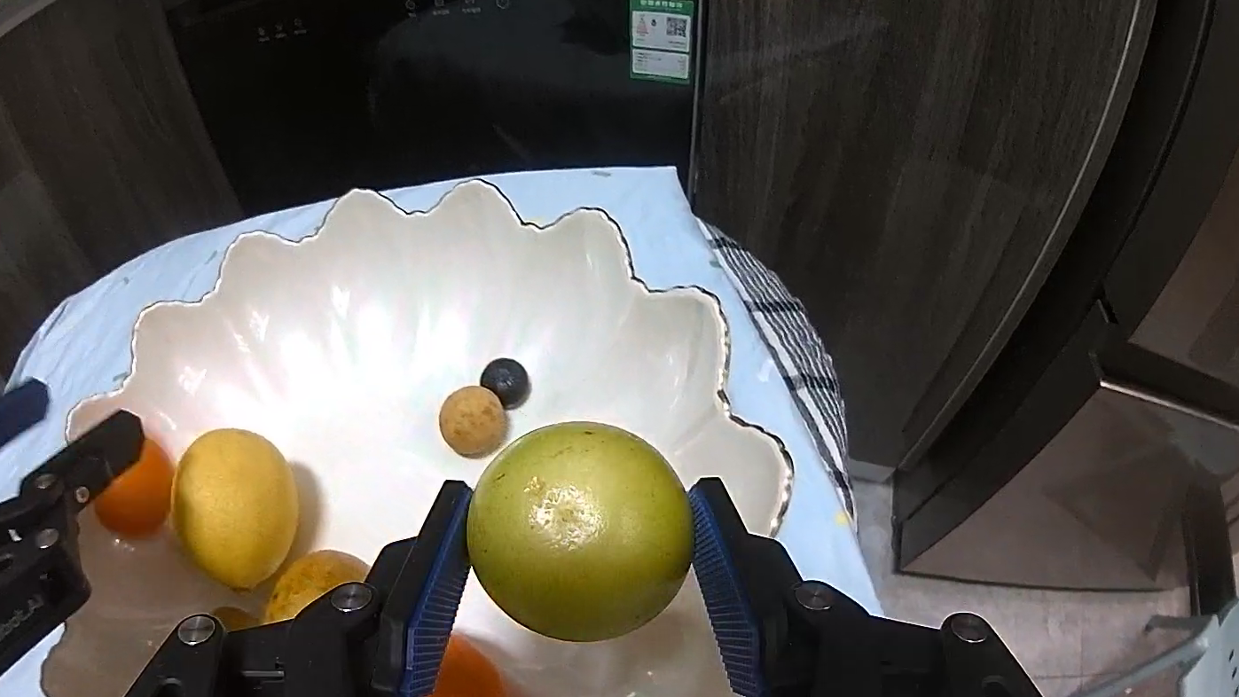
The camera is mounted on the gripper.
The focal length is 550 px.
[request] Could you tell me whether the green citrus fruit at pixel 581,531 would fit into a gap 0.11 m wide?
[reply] yes
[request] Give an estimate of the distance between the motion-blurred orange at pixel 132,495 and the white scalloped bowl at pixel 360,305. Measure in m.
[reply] around 0.138 m
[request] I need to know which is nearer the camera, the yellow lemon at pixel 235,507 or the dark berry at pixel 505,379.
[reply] the yellow lemon
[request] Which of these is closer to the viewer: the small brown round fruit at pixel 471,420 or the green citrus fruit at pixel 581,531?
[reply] the green citrus fruit
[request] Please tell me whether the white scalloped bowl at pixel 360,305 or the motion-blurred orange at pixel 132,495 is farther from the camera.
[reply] the white scalloped bowl
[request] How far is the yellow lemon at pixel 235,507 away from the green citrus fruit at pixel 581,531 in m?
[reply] around 0.138 m
